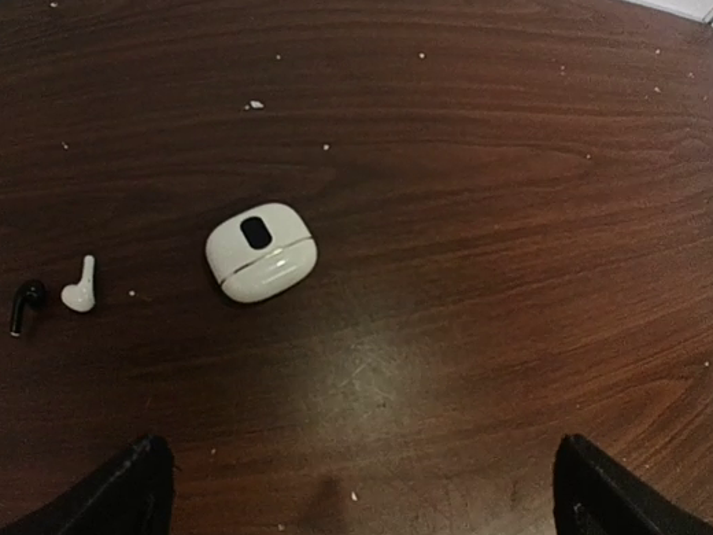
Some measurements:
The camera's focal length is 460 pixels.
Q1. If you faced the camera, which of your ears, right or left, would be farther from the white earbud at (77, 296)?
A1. left

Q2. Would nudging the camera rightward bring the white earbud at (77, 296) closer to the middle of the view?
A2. no

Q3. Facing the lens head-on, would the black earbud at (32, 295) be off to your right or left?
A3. right

